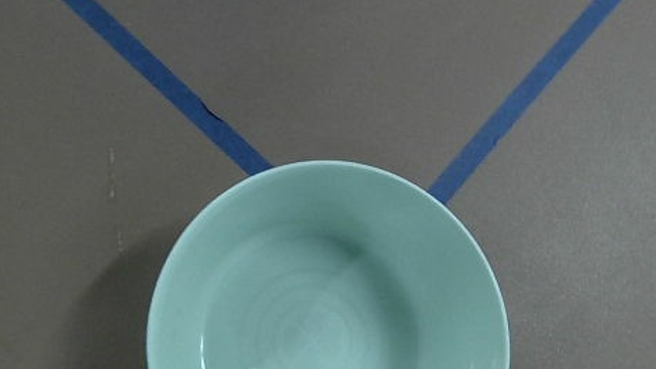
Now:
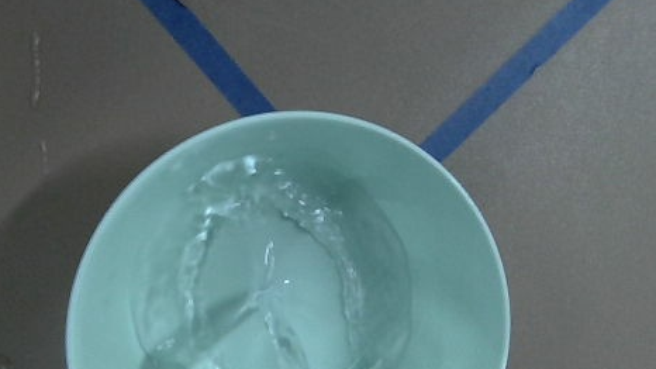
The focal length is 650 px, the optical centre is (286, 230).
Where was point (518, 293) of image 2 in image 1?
[523, 321]
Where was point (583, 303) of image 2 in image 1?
[583, 325]
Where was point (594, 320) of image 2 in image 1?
[597, 340]
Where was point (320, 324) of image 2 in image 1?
[354, 357]
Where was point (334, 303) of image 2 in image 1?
[363, 337]
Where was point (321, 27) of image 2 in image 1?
[325, 125]
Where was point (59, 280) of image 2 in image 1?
[132, 336]
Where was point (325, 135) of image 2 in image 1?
[336, 183]
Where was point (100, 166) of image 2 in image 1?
[162, 242]
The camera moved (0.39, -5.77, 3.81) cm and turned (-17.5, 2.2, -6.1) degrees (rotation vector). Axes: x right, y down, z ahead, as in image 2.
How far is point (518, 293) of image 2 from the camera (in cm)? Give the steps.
Match in image 1: (523, 321)
Lens distortion: small
Without the rotation = (523, 321) rotated by (17.5, -2.2, 6.1) degrees = (494, 145)
Shift in y = 145 - 293 = -148 px
Pixels from centre = 145 - 230 = -85 px
Depth = (focal length * move down - pixels from centre * move ahead) / shift = (650 * (-5.77) - (-85) * 3.81) / (-148) = (-3750.5 - (-323.85)) / (-148) = -3426.65 / (-148) = 23.2 cm
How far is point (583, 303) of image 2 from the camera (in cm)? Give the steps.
Match in image 1: (583, 325)
Lens distortion: small
Without the rotation = (583, 325) rotated by (17.5, -2.2, 6.1) degrees = (551, 155)
Shift in y = 155 - 303 = -148 px
Pixels from centre = 155 - 230 = -75 px
Depth = (focal length * move down - pixels from centre * move ahead) / shift = (650 * (-5.77) - (-75) * 3.81) / (-148) = (-3750.5 - (-285.75)) / (-148) = -3464.75 / (-148) = 23.4 cm
